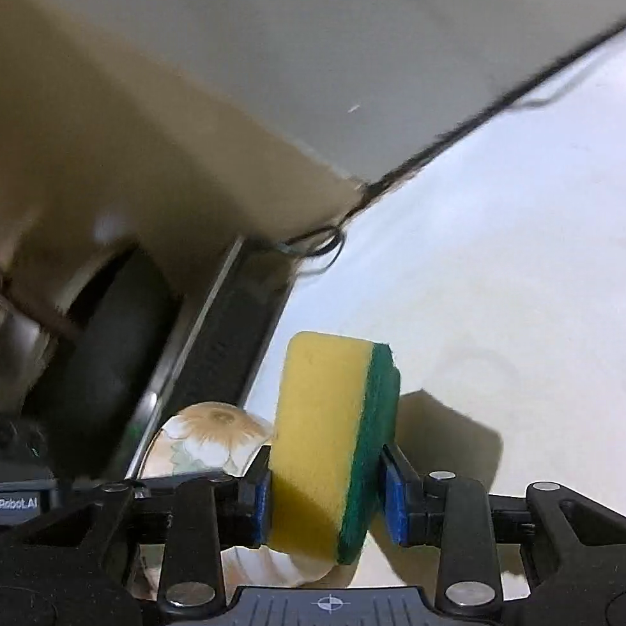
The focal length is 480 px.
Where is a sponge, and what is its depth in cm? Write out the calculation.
Position in the image: (338, 384)
Opposite edges: (314, 557), (348, 338)
Size in the image = √((348 - 314)² + (557 - 338)²) = 222 px
Real size ≈ 5.9 cm
Distance = focal length × real size / size in the image = 480 × 5.9 / 222 = 12.8 cm
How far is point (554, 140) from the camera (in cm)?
25.3
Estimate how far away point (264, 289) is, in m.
0.526
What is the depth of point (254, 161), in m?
0.449
